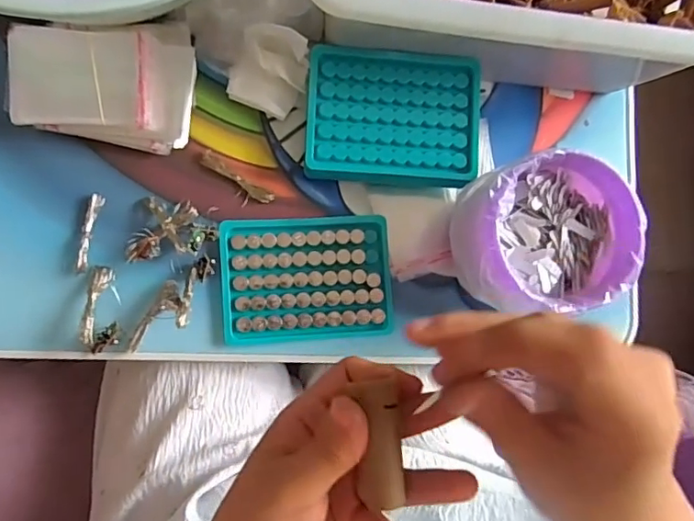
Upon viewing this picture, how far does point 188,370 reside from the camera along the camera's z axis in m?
0.401

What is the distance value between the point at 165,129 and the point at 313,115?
109mm

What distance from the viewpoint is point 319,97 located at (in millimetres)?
400

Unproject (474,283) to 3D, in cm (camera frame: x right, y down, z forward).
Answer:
(9.1, 1.7, 38.9)

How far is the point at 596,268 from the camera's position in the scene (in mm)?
388

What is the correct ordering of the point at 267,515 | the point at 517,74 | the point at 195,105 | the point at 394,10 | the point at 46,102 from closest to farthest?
the point at 267,515 → the point at 394,10 → the point at 46,102 → the point at 195,105 → the point at 517,74

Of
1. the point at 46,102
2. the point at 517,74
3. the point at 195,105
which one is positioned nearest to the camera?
the point at 46,102

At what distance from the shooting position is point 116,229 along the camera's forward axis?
384mm

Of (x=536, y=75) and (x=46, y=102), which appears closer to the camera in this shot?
(x=46, y=102)

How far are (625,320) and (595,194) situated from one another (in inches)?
5.18

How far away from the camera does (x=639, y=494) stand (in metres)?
0.181

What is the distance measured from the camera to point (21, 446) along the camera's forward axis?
42.6 cm

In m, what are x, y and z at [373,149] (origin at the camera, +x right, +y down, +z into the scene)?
(0.019, -0.083, 0.403)

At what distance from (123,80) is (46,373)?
27.1cm

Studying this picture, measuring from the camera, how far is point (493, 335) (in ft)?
0.551

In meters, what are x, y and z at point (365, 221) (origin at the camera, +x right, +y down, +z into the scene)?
(0.014, -0.030, 0.420)

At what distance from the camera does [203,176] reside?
40.2 centimetres

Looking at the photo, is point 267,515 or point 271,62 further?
point 271,62

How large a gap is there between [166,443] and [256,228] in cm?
17.3

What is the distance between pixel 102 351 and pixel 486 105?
366 millimetres

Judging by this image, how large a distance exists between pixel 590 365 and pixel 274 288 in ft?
0.898

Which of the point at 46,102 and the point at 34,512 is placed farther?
the point at 34,512

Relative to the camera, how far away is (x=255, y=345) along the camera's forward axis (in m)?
0.397
